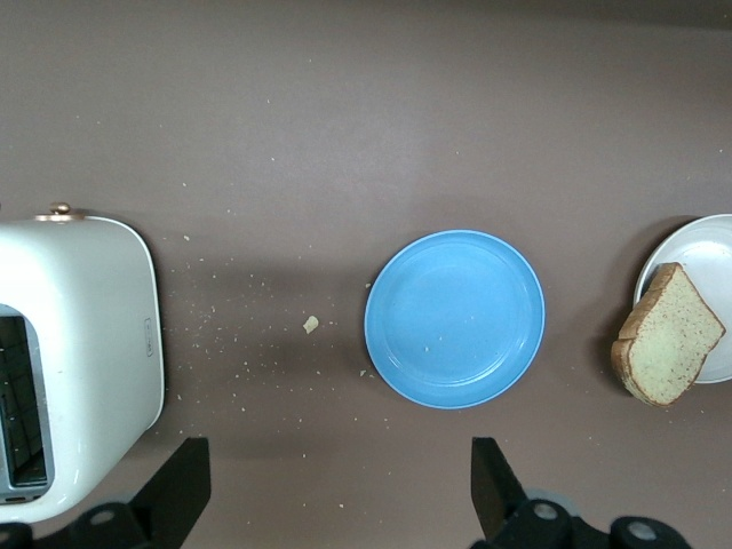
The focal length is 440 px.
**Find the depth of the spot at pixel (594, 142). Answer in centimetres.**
approximately 48.1 cm

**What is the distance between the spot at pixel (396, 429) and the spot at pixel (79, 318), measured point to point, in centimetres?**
approximately 34.4 cm

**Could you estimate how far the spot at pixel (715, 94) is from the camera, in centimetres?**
approximately 48.4 cm

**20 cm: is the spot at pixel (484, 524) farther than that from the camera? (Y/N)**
N

